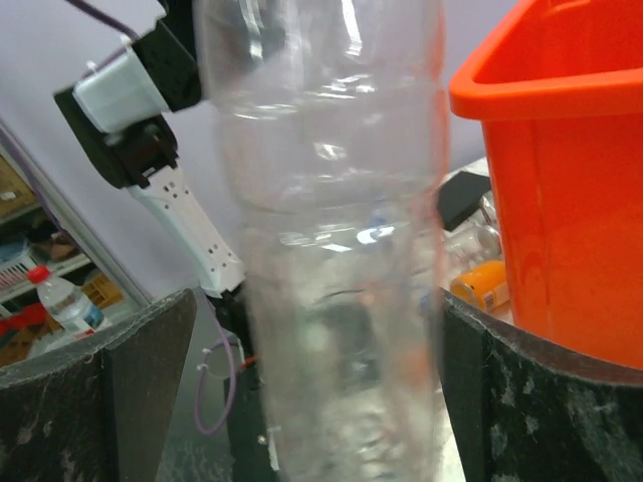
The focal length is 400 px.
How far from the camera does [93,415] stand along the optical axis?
0.084m

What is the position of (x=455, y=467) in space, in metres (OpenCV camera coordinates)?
(0.146, 0.249, 0.434)

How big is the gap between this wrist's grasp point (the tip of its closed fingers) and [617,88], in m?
0.203

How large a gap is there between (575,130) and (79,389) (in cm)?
28.4

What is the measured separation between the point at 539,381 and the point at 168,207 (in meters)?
0.502

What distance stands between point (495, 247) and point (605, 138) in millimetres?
399

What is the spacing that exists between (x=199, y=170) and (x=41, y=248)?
1694mm

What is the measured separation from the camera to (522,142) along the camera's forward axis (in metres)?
0.271

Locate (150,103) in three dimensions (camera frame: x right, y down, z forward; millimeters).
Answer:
(-158, -127, 353)

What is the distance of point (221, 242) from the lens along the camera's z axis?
22.48 inches

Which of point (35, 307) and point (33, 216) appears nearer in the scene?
point (33, 216)

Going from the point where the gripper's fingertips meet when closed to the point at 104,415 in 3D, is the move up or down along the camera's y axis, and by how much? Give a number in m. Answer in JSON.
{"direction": "down", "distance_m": 0.020}

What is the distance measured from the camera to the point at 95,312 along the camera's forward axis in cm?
74.7

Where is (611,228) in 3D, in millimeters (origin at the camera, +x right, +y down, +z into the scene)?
(206, -11, 280)

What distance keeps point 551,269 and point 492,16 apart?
709mm

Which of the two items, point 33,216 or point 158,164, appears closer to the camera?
point 158,164

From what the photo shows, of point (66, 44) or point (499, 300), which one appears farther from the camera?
point (66, 44)

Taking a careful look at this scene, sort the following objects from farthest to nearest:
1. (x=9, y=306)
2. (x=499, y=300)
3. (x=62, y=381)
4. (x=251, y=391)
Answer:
1. (x=9, y=306)
2. (x=251, y=391)
3. (x=499, y=300)
4. (x=62, y=381)

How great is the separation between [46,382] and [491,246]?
0.641m

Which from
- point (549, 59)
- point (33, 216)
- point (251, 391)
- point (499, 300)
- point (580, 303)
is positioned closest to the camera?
point (580, 303)

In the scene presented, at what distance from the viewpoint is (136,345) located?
0.339ft

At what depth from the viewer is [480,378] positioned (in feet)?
0.319

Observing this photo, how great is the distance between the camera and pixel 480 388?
0.097 m

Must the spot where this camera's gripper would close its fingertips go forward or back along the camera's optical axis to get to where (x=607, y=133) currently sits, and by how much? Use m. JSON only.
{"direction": "forward", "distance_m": 0.087}

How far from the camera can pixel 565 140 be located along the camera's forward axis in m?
0.253

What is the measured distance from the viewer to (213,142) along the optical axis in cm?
78.2

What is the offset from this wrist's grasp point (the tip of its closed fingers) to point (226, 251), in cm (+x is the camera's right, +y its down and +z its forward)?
(-13.8, -0.8, 42.8)
